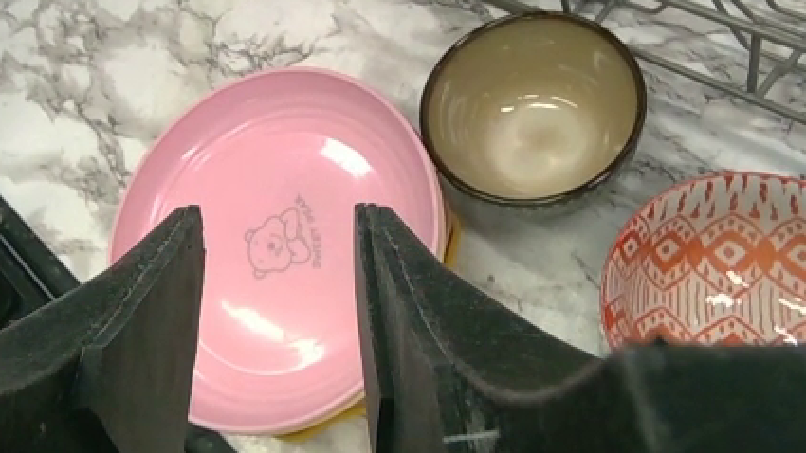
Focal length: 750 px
For moving the brown bowl at column 535, row 101 to the red bowl at column 732, row 256, state the direction in the image: up or down.

Down.

For the brown bowl at column 535, row 101 to end up at the pink plate at column 281, row 148, does it shift right or left?

Left.

On screen, is the pink plate at column 281, row 148 positioned down or up compared with the red bowl at column 732, row 256?

Up.

Look at the red bowl at column 732, row 256: is the pink plate at column 281, row 148 to its left or its right in the photo?

Left.

